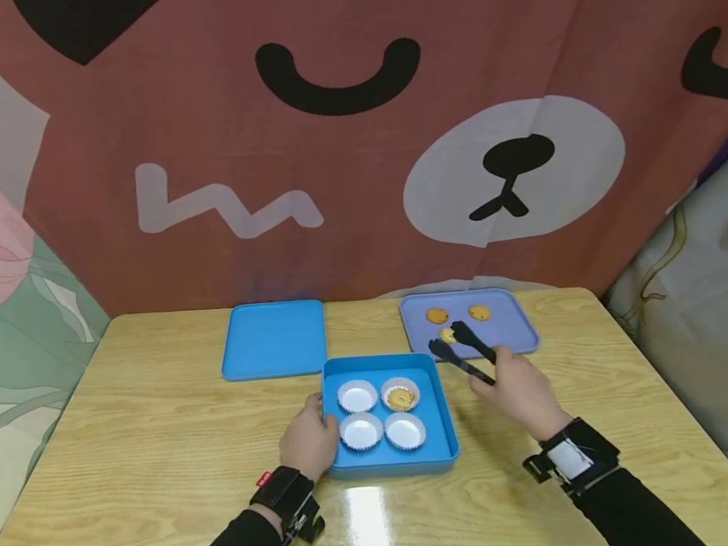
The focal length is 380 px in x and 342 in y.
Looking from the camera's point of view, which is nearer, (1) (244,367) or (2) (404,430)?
(2) (404,430)

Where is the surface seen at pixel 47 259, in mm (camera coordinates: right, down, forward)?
(-508, -23, 589)

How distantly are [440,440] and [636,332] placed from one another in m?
0.465

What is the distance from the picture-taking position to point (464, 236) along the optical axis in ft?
2.228

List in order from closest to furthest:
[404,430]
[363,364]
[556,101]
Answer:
[556,101] < [404,430] < [363,364]

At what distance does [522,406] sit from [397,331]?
1.015 feet

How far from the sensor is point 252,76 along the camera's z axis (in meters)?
0.436

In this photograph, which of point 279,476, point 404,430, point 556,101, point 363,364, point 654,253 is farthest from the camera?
point 654,253

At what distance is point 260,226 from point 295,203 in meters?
0.075

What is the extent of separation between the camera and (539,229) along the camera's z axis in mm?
689

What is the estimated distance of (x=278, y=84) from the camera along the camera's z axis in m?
0.441

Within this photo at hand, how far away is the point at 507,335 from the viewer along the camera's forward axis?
0.721m

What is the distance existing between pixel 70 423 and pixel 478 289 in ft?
2.567

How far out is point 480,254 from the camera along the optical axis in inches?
28.69

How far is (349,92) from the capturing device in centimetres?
45.4

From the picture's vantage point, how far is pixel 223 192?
1.825 ft

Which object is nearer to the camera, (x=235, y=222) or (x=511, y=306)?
(x=235, y=222)

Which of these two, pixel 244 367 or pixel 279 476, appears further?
pixel 244 367

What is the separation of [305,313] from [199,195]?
310mm

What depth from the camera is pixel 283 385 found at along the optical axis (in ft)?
2.106

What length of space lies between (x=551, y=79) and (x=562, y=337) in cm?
49.7

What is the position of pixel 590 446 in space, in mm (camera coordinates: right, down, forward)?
(237, 203, 407)

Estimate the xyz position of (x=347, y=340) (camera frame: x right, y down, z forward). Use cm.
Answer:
(-3.2, 14.1, 71.6)
